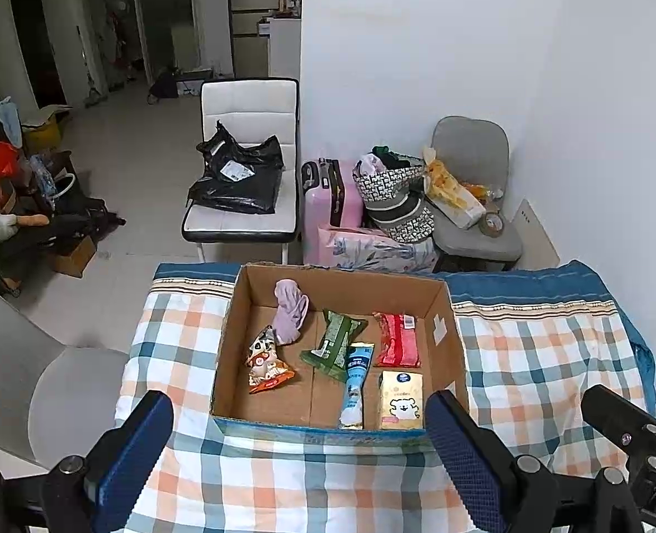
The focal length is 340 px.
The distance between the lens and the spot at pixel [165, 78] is 3079 mm.
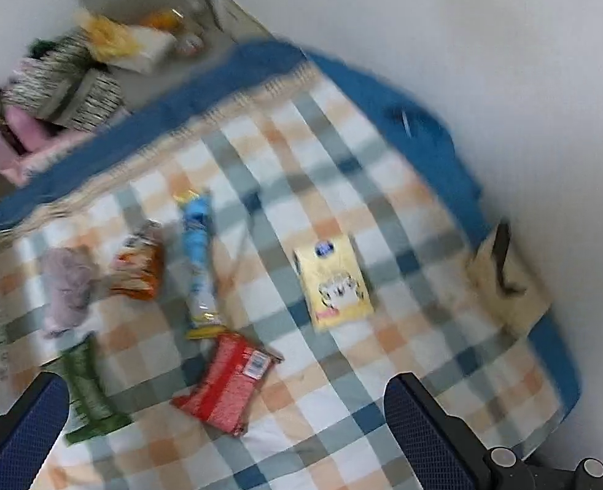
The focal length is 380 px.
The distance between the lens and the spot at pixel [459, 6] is 354 mm.
